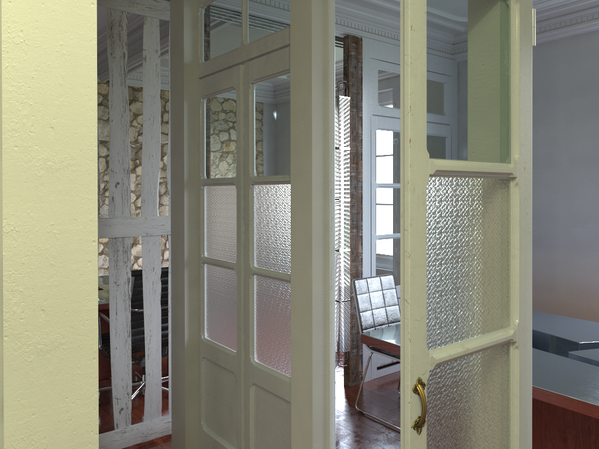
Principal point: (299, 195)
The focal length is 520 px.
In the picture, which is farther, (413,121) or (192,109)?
(192,109)

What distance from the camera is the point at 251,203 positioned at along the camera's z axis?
2483 mm

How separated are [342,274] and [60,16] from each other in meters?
3.58

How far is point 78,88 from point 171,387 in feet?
9.94

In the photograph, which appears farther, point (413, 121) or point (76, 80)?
point (413, 121)

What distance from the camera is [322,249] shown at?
6.61 feet

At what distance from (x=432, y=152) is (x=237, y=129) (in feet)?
5.07

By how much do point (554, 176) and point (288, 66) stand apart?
9.70 ft

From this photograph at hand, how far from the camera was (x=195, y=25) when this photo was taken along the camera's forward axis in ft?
9.49

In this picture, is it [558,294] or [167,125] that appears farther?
[167,125]

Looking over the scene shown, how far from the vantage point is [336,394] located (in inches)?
155

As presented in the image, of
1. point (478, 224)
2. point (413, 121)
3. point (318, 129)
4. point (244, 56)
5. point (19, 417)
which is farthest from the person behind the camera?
point (244, 56)

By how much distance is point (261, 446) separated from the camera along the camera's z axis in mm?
2446

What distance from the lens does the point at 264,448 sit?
2427 millimetres

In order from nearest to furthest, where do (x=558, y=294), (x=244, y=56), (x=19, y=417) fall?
(x=19, y=417), (x=244, y=56), (x=558, y=294)

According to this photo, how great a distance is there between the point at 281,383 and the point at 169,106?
185 centimetres

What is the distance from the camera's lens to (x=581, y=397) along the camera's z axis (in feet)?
7.26

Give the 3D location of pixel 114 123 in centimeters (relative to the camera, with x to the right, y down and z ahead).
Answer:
(-109, -43, 304)

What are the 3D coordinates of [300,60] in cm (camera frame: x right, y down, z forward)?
(0, -53, 204)

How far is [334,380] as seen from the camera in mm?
2052

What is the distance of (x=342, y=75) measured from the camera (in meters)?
6.07

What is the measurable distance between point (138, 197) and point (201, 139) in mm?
3475

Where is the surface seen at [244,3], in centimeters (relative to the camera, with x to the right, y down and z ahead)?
(-27, -93, 252)
